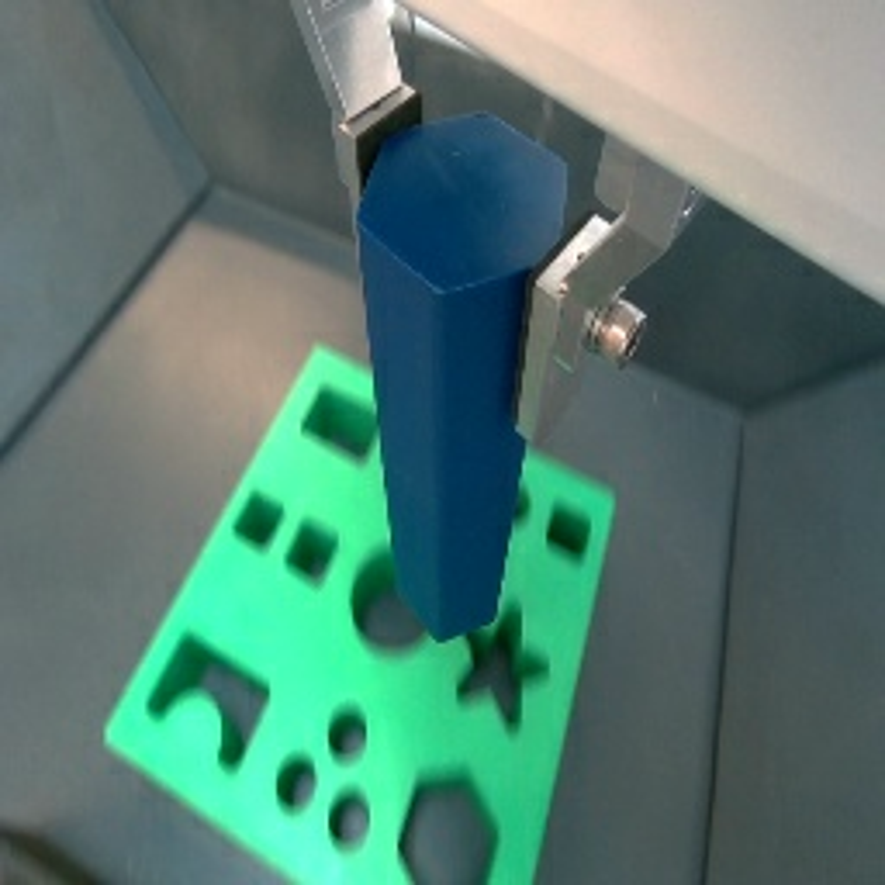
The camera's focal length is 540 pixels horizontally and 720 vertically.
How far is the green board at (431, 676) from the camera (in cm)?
30.7
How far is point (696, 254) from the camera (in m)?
0.393
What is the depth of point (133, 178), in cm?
50.5
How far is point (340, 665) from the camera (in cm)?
31.1
